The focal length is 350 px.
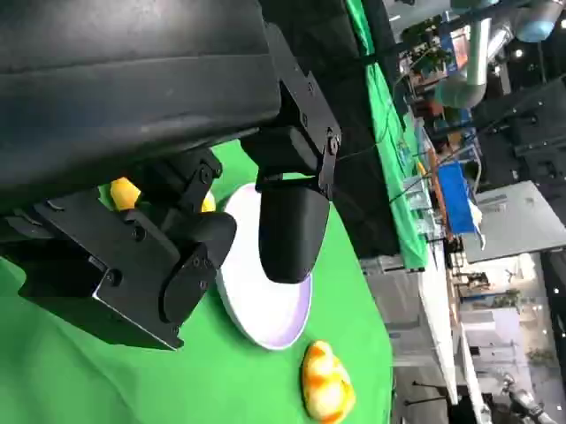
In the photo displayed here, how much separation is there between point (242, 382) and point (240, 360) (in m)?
0.021

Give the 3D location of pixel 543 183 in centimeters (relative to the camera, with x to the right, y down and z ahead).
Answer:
(182.7, -21.6, 246.1)

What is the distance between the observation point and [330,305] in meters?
0.590

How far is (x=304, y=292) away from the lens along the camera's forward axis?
0.470m

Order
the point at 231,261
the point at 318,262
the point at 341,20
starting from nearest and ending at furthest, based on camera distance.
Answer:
the point at 231,261 → the point at 318,262 → the point at 341,20

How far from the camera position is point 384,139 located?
1.023m

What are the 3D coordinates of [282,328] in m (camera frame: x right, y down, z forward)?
(-0.006, 0.139, 0.420)

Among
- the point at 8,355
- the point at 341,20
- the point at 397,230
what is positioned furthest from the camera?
the point at 397,230

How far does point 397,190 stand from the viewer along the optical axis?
3.558 feet

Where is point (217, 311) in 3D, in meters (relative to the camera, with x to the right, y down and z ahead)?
(-0.069, 0.097, 0.343)

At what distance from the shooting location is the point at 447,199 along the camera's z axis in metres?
1.200

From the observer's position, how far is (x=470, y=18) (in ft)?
2.814

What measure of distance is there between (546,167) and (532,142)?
20.2 centimetres

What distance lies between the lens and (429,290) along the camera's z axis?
4.640 feet

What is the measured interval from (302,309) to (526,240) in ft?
4.669

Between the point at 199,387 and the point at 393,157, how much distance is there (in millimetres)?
920

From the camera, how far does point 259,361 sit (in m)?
0.381

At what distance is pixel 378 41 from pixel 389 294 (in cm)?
92.2

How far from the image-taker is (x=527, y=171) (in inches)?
98.55

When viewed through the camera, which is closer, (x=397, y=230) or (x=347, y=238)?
(x=347, y=238)

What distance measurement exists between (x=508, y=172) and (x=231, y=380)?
2818mm

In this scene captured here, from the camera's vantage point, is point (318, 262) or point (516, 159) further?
point (516, 159)
